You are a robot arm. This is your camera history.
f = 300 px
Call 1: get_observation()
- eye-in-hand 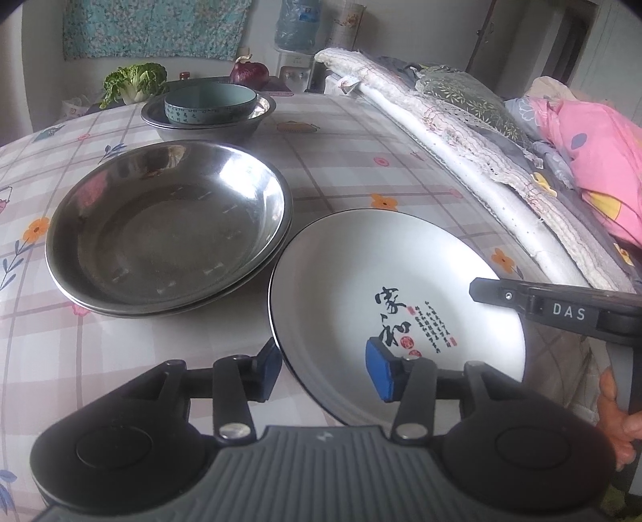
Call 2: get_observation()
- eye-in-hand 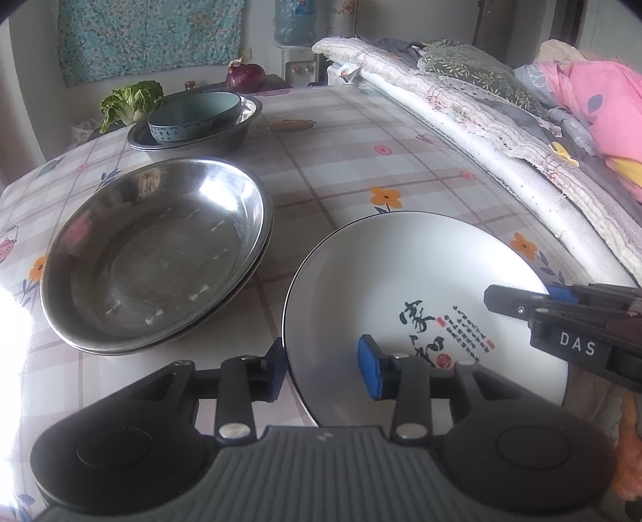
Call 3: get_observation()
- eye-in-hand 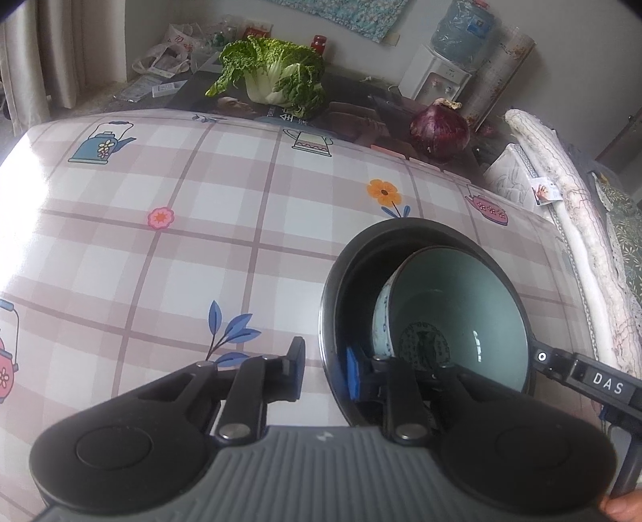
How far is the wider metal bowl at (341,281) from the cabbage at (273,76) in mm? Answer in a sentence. The segment joining the wider metal bowl at (341,281) and the cabbage at (273,76) has a length of 333 mm.
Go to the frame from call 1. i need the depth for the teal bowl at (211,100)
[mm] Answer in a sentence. The scene depth at the teal bowl at (211,100) is 335 mm.
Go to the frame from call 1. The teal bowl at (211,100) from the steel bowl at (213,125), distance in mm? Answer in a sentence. Measured in 3D, the distance from the teal bowl at (211,100) to the steel bowl at (213,125) is 112 mm.
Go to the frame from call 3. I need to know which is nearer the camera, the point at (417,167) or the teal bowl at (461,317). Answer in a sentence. Of the point at (417,167) and the teal bowl at (461,317), the one in front from the camera's view is the teal bowl at (461,317).
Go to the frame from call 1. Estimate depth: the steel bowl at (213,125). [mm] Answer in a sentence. The steel bowl at (213,125) sits 266 mm from the camera.
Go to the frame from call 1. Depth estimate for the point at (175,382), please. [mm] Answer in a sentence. The z-distance from the camera to the point at (175,382) is 77 mm.
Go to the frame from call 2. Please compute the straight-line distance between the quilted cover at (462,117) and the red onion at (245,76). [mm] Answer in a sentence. As the crow flies, the quilted cover at (462,117) to the red onion at (245,76) is 462 mm.
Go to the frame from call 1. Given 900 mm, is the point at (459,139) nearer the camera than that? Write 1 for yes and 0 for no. 1
